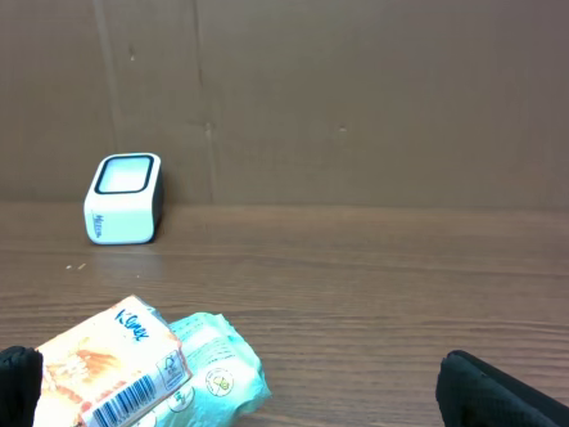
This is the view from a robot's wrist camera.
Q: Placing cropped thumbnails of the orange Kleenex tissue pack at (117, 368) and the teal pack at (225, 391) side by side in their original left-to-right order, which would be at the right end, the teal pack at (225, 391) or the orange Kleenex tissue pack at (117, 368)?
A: the teal pack
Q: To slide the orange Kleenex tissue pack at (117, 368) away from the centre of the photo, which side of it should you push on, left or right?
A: right
